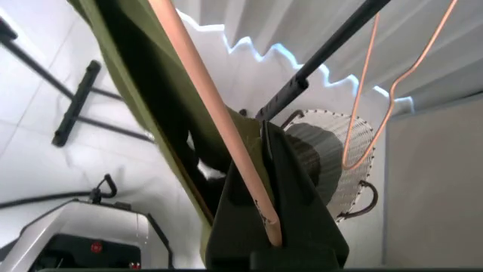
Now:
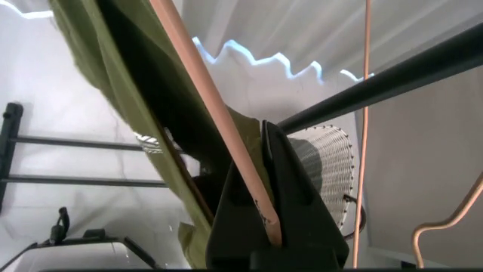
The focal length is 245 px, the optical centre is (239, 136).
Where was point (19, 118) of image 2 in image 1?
[97, 73]
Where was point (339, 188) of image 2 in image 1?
[357, 176]
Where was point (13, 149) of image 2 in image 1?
[86, 95]
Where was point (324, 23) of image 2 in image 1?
[365, 35]
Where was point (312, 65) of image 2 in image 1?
[350, 78]
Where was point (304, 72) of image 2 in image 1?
[341, 83]
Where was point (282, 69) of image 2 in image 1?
[321, 76]
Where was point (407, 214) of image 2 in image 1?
[426, 233]
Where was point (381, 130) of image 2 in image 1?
[409, 148]
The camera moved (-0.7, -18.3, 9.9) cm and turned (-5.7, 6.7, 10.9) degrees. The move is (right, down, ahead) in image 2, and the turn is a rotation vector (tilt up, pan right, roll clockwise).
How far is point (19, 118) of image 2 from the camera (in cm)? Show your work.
Match in image 1: (97, 73)
Lens distortion: small
With the camera's turn undone = (97, 73) rotated by (5.7, -6.7, -10.9) degrees = (38, 74)
Parallax in y = 74 - 118 = -44 px
Pixels from centre = 74 - 136 = -62 px
Depth = (focal length * move down - pixels from centre * move ahead) / parallax = (245 * (-18.3) - (-62) * 9.9) / (-44) = (-4483.5 - (-613.8)) / (-44) = -3869.7 / (-44) = 87.9 cm
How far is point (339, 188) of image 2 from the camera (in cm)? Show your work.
Match in image 1: (357, 176)
Lens distortion: small
With the camera's turn undone = (357, 176) rotated by (5.7, -6.7, -10.9) degrees = (326, 131)
Parallax in y = 131 - 188 = -57 px
Pixels from centre = 131 - 136 = -5 px
Depth = (focal length * move down - pixels from centre * move ahead) / parallax = (245 * (-18.3) - (-5) * 9.9) / (-57) = (-4483.5 - (-49.5)) / (-57) = -4434 / (-57) = 77.8 cm
